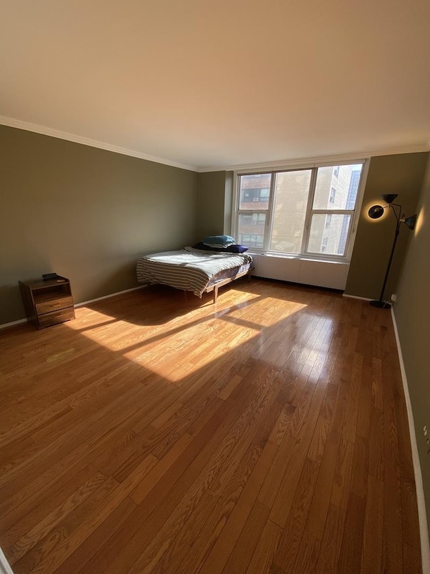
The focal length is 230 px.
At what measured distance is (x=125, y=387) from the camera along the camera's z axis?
6.14ft

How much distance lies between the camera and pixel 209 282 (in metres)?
3.39

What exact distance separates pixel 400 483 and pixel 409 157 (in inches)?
155

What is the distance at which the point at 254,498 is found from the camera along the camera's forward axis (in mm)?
1158

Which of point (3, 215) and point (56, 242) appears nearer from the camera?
point (3, 215)

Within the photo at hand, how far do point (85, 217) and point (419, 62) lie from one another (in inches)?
146

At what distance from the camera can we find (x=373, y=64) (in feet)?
5.07

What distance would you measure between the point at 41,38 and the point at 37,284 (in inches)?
90.5

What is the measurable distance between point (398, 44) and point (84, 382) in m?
3.09

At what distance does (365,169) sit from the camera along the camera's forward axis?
12.3ft

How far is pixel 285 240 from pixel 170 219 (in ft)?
7.88

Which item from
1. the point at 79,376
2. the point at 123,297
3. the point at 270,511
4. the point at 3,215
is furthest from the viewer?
the point at 123,297

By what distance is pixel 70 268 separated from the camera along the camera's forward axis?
3320 mm

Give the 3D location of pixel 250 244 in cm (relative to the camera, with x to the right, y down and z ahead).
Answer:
(80, -96, 530)

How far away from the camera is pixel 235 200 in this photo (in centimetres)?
524

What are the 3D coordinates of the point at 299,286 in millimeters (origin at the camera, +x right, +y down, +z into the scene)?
(1688, -13, 4688)

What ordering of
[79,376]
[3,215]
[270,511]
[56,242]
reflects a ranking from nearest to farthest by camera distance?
1. [270,511]
2. [79,376]
3. [3,215]
4. [56,242]

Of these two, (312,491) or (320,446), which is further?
(320,446)

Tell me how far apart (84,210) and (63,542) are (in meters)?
3.42

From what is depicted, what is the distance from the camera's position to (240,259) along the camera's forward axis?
171 inches

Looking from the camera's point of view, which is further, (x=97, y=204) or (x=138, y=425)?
(x=97, y=204)

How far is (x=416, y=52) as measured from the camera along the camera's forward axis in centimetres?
142

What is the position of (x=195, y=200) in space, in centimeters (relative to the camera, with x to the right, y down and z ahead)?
(-45, -197, 536)
